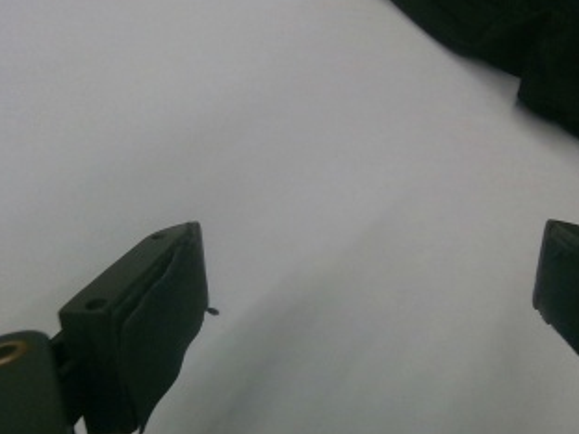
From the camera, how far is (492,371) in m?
0.13

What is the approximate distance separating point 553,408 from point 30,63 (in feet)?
0.84

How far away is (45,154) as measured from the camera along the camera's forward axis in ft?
0.55

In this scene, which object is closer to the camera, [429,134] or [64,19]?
[429,134]

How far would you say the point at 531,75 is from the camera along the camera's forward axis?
21.1 centimetres

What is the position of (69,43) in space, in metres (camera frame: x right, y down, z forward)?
(-0.105, -0.084, 0.204)

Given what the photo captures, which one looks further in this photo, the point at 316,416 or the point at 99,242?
the point at 99,242

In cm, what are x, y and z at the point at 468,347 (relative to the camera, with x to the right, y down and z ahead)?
(6.3, 4.6, 13.5)

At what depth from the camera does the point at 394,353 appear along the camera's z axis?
0.13m

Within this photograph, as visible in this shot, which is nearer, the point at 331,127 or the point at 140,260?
the point at 140,260

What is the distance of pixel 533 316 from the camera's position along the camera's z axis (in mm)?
142

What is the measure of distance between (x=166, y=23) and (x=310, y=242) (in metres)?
0.15

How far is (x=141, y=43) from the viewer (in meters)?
0.21

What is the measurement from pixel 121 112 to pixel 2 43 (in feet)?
0.24

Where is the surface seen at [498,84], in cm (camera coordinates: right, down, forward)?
(11.6, -7.4, 21.2)

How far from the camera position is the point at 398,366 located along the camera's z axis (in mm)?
131

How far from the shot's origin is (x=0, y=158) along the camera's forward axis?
0.17 metres

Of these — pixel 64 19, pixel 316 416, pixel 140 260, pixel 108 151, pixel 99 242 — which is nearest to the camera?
pixel 140 260

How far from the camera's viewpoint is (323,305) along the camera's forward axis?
0.14 meters

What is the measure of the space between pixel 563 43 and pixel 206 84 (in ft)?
0.69

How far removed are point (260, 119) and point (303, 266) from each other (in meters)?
0.07

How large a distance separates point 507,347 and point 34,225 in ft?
0.57

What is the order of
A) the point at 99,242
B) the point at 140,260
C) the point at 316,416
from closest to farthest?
the point at 140,260, the point at 316,416, the point at 99,242
